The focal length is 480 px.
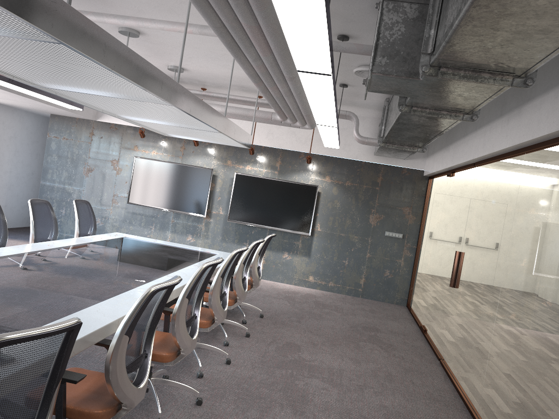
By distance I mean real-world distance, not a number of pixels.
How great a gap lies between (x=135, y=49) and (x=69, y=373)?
536 cm

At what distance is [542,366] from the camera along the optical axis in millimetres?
3211

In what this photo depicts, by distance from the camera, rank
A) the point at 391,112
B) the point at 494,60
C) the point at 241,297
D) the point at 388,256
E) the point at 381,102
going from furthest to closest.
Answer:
1. the point at 388,256
2. the point at 381,102
3. the point at 391,112
4. the point at 241,297
5. the point at 494,60

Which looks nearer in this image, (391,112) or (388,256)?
(391,112)

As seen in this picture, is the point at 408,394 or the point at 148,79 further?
the point at 408,394

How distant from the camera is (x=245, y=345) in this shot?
530 centimetres

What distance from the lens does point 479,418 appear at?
14.0 ft

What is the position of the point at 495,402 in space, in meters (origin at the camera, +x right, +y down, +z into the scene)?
(1.75, 1.57, 3.93)

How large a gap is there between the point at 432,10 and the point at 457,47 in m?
0.55

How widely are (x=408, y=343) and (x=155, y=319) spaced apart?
451 centimetres

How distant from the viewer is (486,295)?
460 cm

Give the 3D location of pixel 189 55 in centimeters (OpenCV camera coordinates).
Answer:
(-122, -209, 659)

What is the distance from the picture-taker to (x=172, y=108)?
439 cm

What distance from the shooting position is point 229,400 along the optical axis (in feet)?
12.8

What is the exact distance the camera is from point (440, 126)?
5132 millimetres

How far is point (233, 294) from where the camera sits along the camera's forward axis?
563 cm

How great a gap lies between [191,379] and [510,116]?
12.1ft

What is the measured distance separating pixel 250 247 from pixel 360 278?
14.2ft

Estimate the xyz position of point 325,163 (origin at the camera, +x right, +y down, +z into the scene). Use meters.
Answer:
(0.87, -0.86, 9.14)

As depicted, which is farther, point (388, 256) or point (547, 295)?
point (388, 256)

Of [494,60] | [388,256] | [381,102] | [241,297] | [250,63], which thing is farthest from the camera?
[388,256]

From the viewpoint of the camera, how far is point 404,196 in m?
8.95

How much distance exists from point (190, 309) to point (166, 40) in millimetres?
3700
